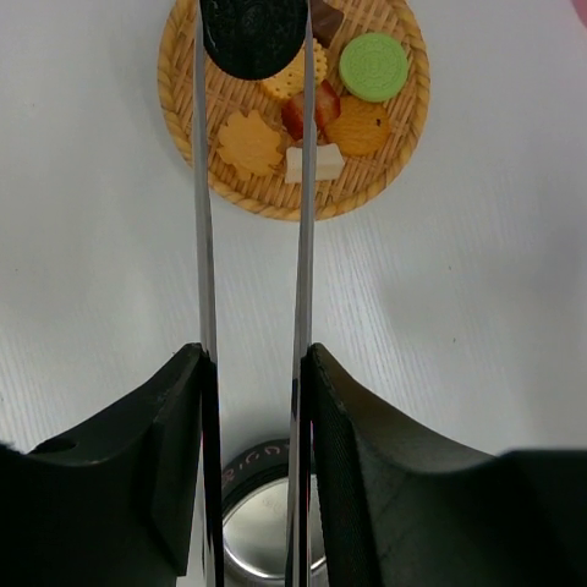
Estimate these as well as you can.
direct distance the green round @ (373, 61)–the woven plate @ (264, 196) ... 11.2 centimeters
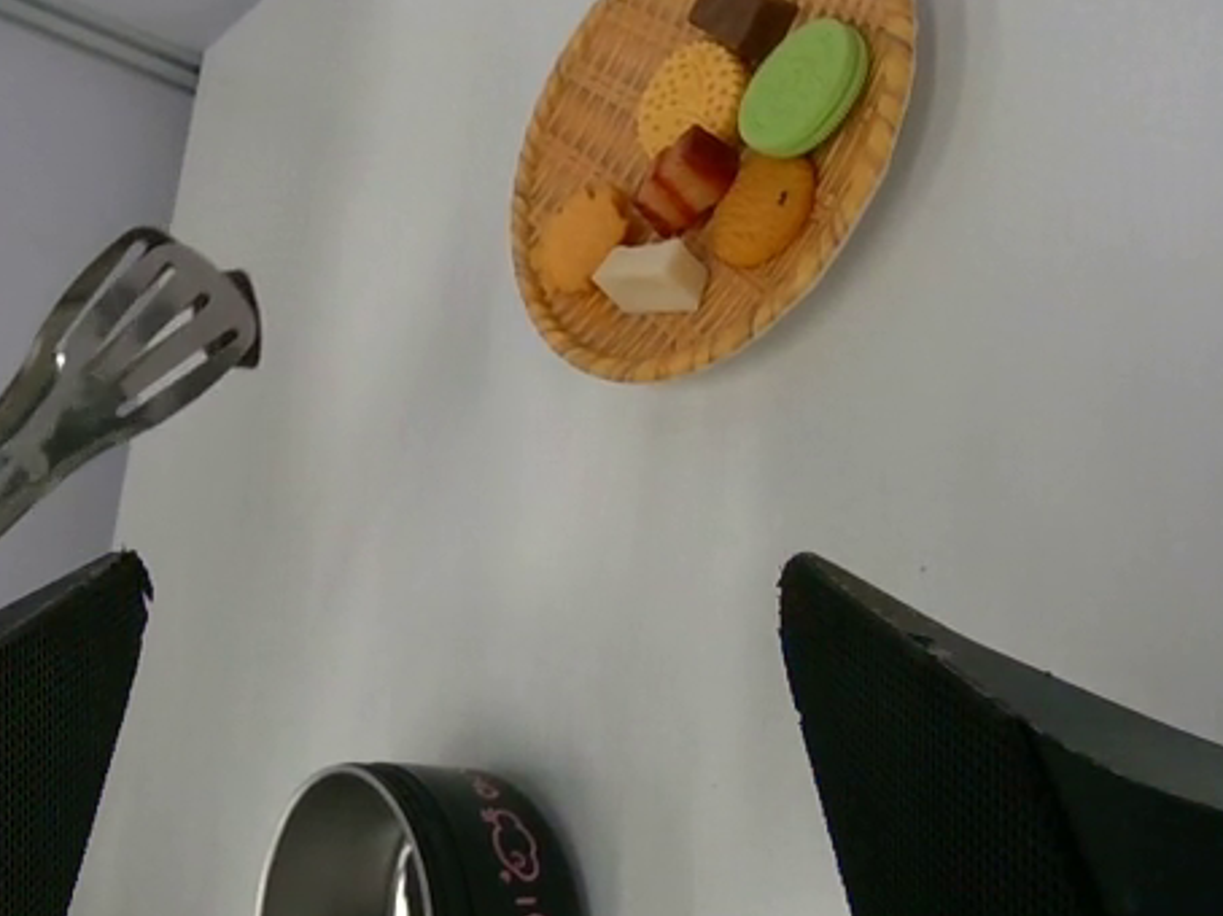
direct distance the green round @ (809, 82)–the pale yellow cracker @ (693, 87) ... 5.6 centimeters
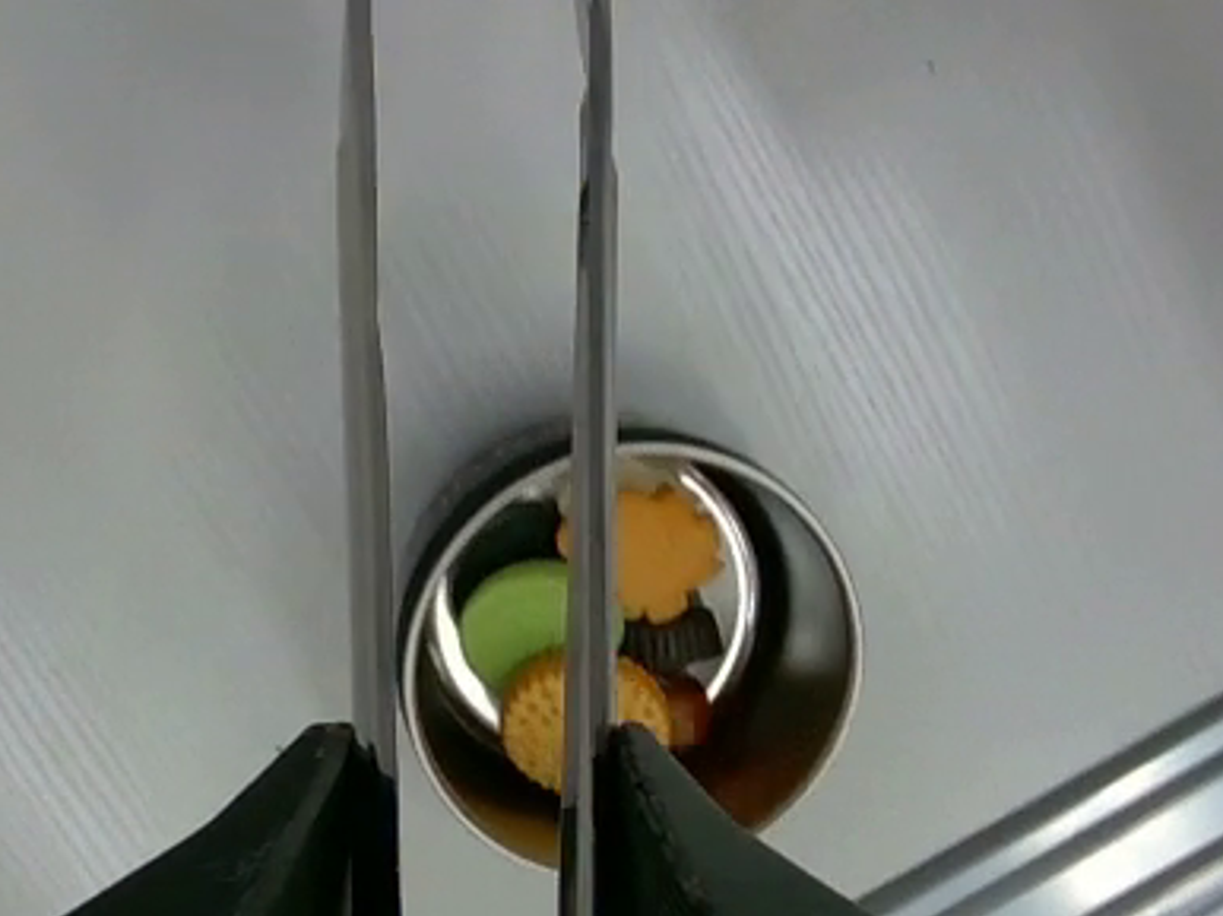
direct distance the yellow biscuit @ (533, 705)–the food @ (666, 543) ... 5.7 centimeters
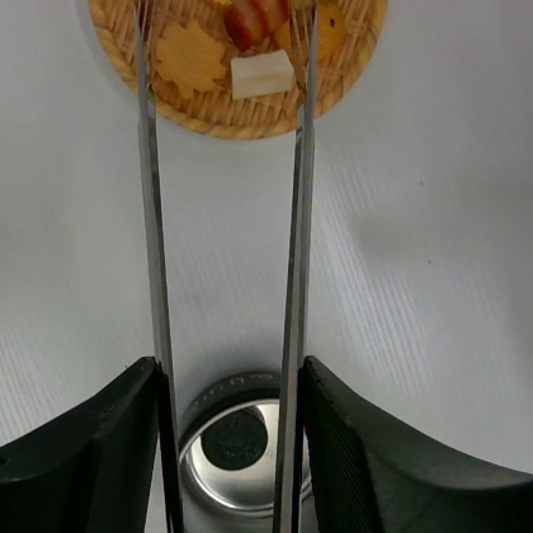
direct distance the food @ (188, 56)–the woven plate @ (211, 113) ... 3.4 centimeters
